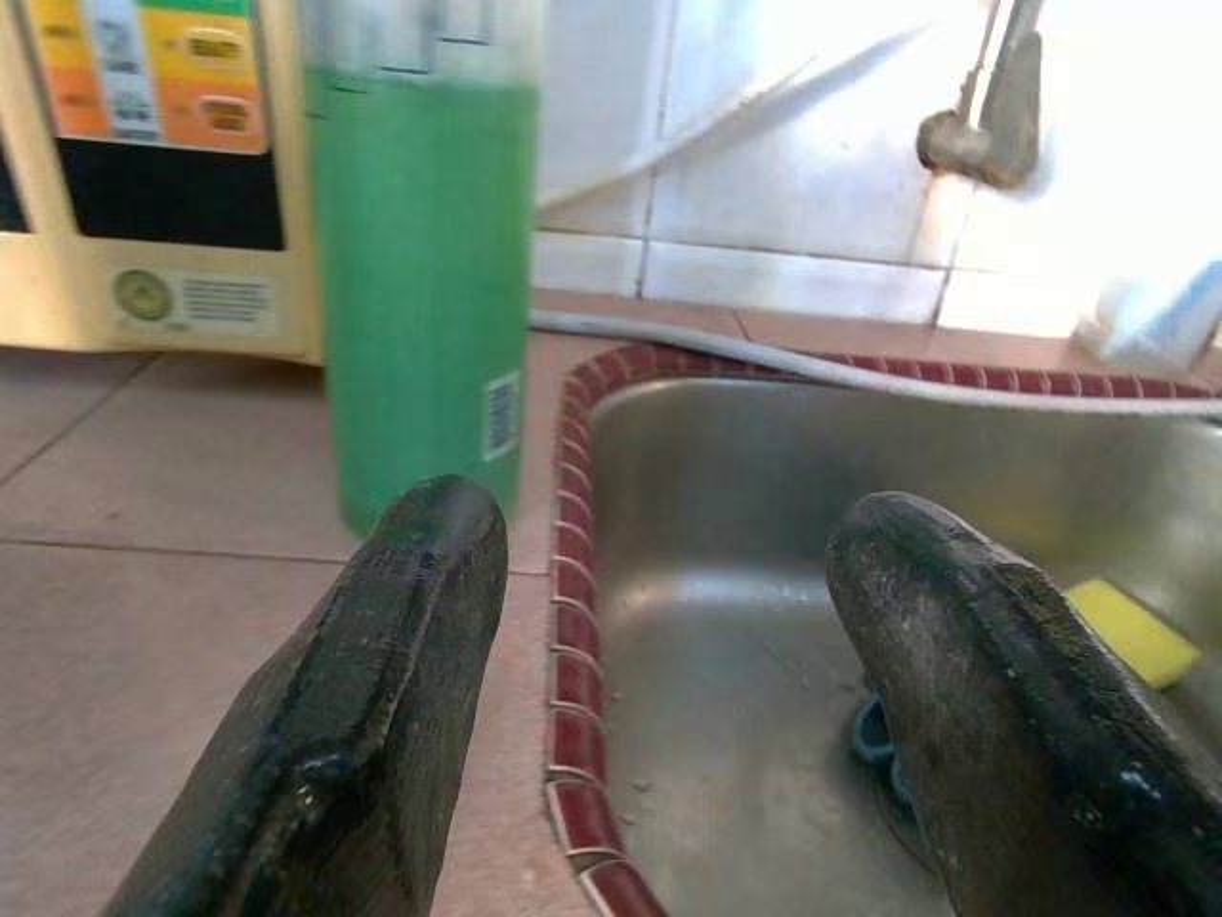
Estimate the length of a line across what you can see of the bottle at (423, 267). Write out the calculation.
Physical size ≈ 5.5 cm
Endpoints: (321, 267), (527, 267)
Size in pixels = 527 - 321 = 206 px
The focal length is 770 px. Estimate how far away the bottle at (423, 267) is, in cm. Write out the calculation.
Distance = focal length · physical size / size in pixels = 770 · 5.5 / 206 = 20.6 cm
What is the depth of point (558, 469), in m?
0.291
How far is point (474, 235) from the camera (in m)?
0.197
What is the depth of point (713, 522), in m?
0.437
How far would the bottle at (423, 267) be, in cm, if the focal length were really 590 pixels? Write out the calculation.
Distance = focal length · physical size / size in pixels = 590 · 5.5 / 206 = 15.8 cm
